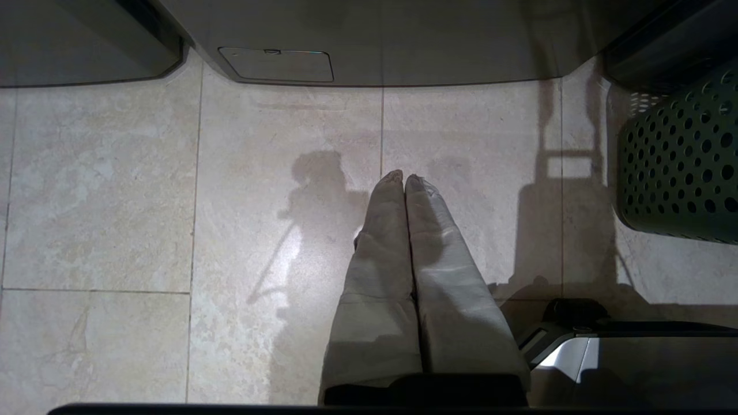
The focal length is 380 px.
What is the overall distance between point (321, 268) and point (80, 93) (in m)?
0.538

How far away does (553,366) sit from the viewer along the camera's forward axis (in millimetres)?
432

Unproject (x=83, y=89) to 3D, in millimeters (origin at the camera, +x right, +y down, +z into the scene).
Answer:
(-514, -216, 682)

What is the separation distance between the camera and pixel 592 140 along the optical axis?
68.9 centimetres

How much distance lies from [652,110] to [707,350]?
1.175 feet

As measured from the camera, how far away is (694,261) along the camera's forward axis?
677 mm

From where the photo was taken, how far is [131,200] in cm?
67.7

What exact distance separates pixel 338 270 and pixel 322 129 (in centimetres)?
25.6

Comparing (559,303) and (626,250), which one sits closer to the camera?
(559,303)

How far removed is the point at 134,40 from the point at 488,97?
58.5cm

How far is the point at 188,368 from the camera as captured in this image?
2.201 feet

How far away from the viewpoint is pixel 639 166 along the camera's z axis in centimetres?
61.3

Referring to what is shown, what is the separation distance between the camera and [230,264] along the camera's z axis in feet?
2.217

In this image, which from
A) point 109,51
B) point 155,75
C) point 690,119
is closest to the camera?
point 690,119

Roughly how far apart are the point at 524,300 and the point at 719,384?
27.2 centimetres

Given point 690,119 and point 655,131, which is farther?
point 655,131

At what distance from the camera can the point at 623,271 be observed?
0.674 meters

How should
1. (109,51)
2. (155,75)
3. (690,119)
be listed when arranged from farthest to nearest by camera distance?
(155,75), (109,51), (690,119)

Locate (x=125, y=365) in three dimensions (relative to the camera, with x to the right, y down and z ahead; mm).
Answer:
(-435, 280, 672)

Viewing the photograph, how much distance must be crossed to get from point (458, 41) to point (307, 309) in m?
0.494

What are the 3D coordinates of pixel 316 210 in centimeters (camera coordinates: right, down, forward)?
(-9.4, 0.2, 68.2)

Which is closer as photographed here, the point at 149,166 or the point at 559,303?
the point at 559,303

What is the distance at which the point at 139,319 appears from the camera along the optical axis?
2.216ft
